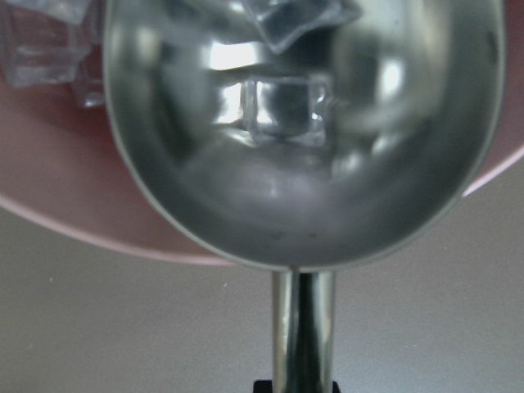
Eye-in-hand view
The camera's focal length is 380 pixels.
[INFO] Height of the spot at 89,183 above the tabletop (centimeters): 6.2
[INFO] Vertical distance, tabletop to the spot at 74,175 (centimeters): 6.2
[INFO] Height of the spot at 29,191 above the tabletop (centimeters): 7.6
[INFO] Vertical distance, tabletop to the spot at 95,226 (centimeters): 7.4
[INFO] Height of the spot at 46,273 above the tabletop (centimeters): 0.0
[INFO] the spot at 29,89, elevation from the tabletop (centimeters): 4.0
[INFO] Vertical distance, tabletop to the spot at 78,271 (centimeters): 0.0
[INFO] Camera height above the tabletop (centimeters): 17.8
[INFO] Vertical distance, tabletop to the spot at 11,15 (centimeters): 4.4
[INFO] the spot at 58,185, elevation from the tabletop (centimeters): 6.8
